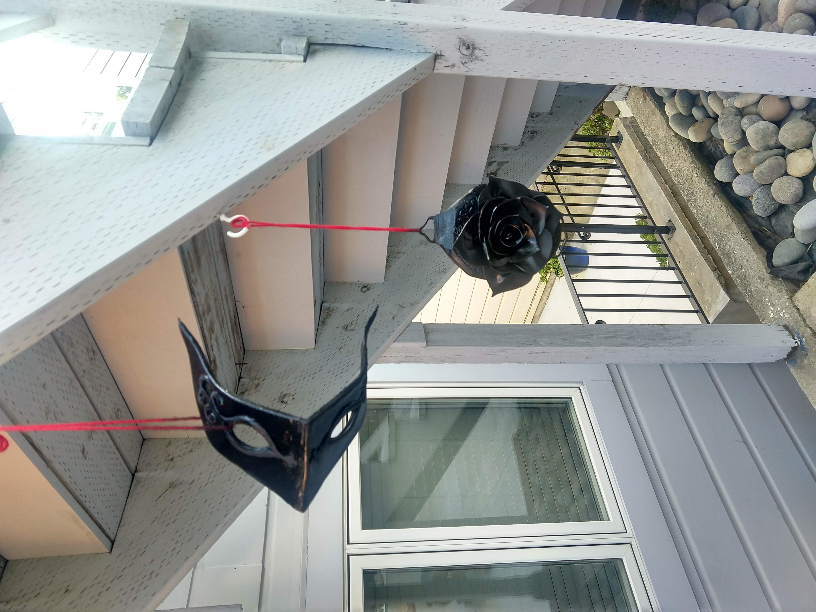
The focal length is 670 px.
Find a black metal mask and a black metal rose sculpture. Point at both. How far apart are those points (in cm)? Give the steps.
Black metal mask: at (280, 430), depth: about 56.8 cm
Black metal rose sculpture: at (500, 233), depth: about 79.5 cm
Difference in the image plane: about 28.9 cm
Depth difference = 79.5 - 56.8 = 22.7 cm
Total distance = sqrt(difference in the image plane^2 + depth difference^2) = sqrt(28.9^2 + 22.7^2) = 36.7 cm
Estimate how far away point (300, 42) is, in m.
0.706
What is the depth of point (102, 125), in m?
0.672
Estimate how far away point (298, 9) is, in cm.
70.9
